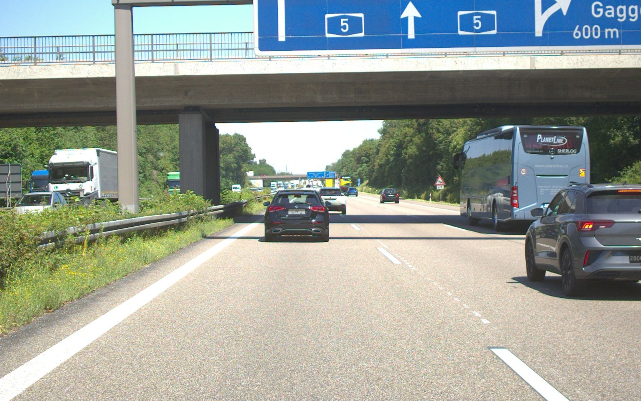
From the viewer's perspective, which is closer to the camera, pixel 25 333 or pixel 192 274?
pixel 25 333

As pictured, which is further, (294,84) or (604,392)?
(294,84)

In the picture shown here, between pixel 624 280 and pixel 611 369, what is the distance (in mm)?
4205

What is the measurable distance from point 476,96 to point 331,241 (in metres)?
20.4

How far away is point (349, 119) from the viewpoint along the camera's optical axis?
57.7 meters

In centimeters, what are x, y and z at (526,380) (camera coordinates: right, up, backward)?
(165, -145, -906)

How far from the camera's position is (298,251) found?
87.2 ft

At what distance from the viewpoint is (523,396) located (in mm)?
8364

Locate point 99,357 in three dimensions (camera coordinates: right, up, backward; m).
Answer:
(-1.95, -1.43, -10.18)

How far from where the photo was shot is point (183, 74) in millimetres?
45849

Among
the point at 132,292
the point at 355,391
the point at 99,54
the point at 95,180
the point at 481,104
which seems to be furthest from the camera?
the point at 95,180

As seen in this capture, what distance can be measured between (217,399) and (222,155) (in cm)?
4855

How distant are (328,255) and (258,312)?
37.0ft

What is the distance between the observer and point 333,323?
12702 mm

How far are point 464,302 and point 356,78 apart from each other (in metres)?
33.4

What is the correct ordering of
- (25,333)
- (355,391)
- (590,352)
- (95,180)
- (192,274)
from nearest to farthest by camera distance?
(355,391) < (590,352) < (25,333) < (192,274) < (95,180)

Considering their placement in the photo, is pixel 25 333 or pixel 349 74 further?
pixel 349 74

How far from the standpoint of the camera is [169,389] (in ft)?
28.3

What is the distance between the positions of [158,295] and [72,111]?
1658 inches

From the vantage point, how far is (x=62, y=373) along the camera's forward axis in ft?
30.6

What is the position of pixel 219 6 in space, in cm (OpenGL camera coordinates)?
(-273, 523, -3170)

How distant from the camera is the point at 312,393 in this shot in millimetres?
8518

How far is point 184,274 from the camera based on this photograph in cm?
1956
